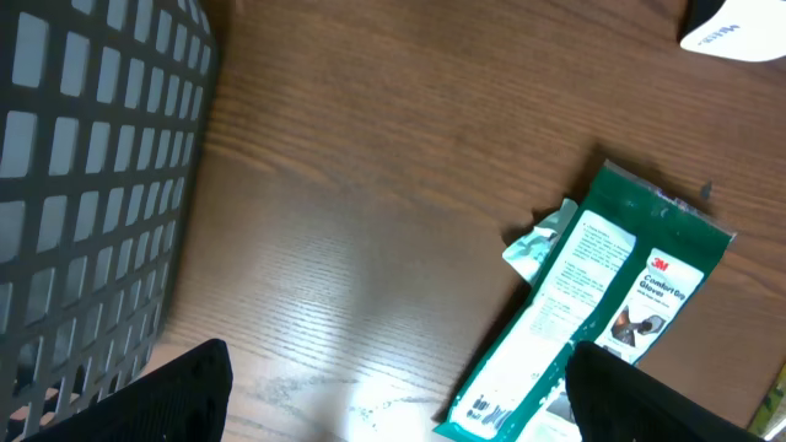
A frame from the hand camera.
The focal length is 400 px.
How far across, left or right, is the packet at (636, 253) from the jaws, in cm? 20.7 to the right
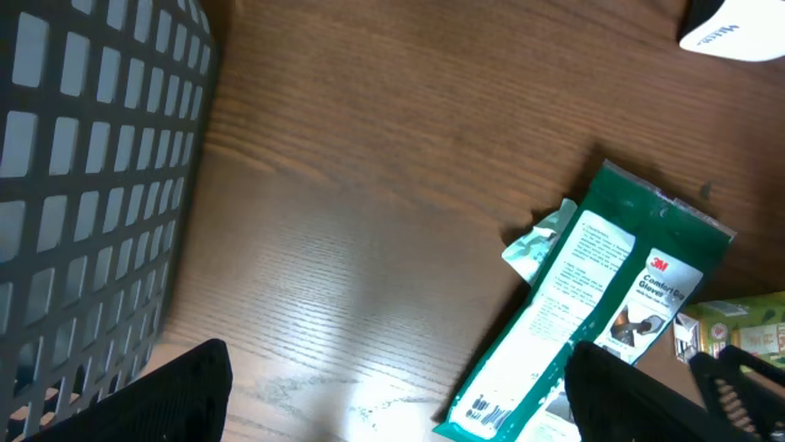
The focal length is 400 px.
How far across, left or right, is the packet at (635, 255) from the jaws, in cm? 20.8 to the right
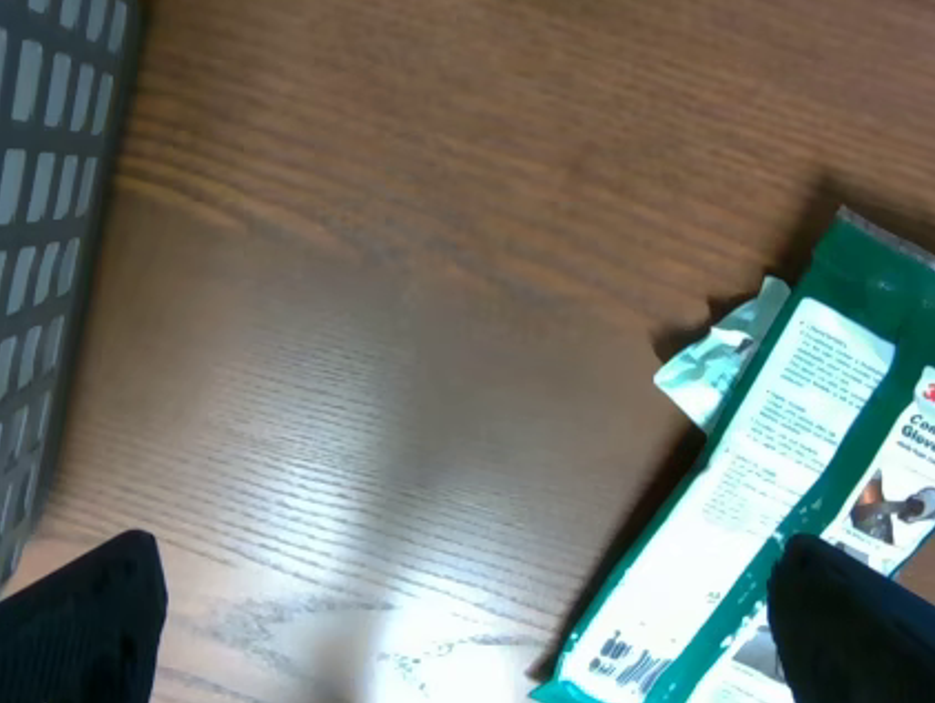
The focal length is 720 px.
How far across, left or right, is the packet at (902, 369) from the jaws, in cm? 21.0 to the right
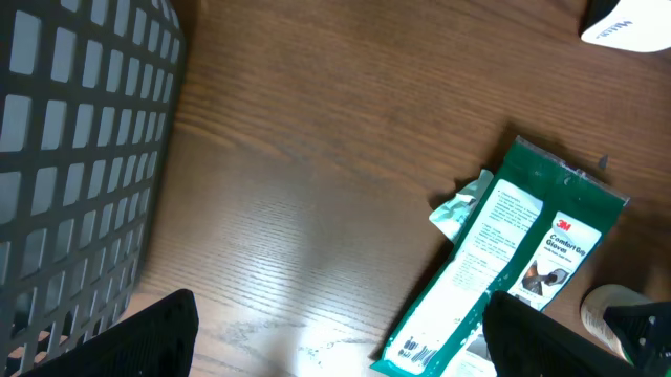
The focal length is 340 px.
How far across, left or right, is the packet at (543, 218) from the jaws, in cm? 20.7 to the right
